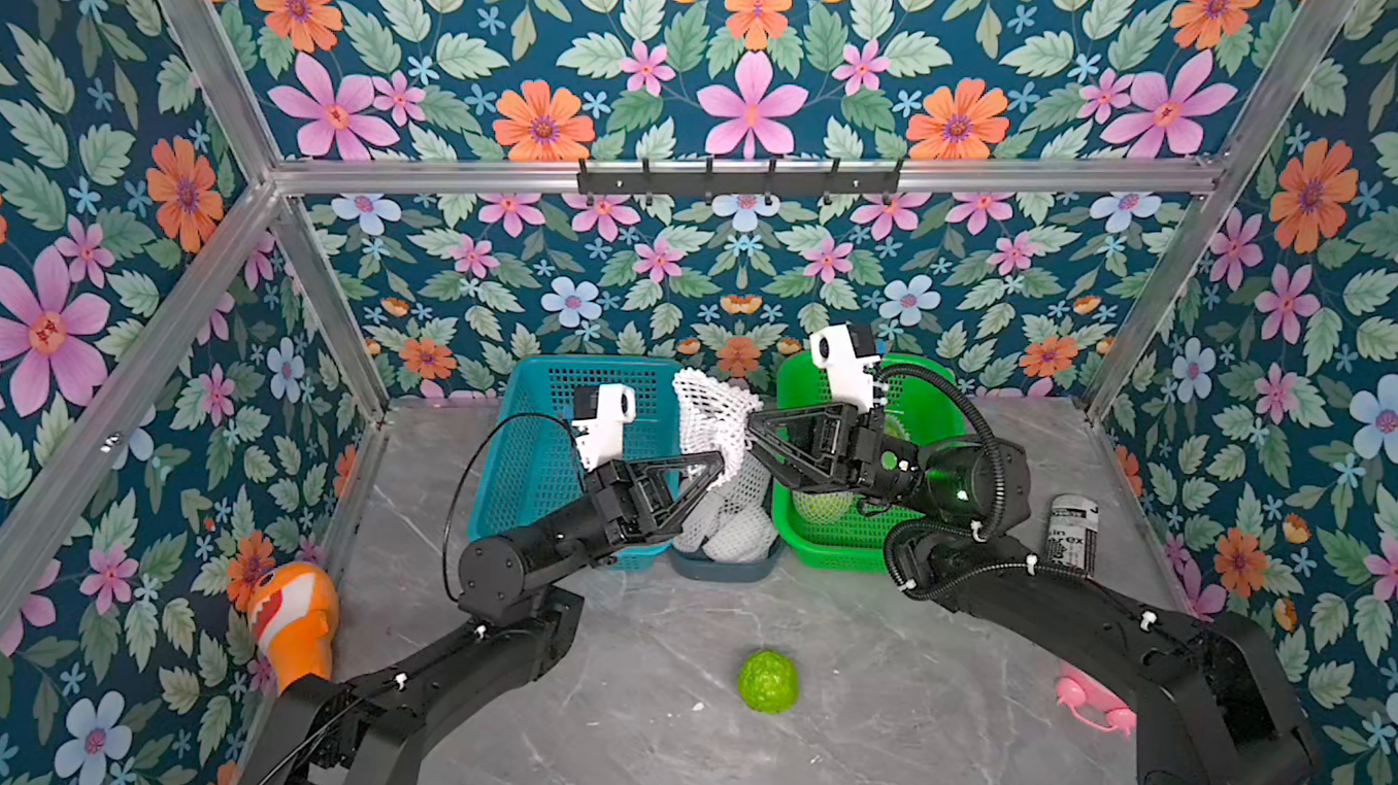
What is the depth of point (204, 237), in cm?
85.2
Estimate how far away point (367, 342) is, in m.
1.171
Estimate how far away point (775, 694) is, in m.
0.865
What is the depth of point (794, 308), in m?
1.136
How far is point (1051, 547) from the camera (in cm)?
102.1
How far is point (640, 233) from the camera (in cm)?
103.0
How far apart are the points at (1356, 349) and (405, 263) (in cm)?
114.2
